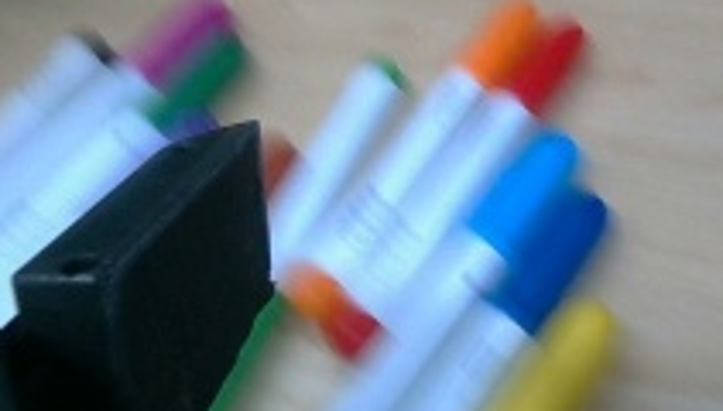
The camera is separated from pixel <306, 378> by 7.6 in.
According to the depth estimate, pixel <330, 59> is 10.5 in from the camera.
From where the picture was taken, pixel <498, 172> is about 8.2 in away.
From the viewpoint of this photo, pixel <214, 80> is 9.9 in away.
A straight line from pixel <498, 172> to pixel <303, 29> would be 4.2 in long.
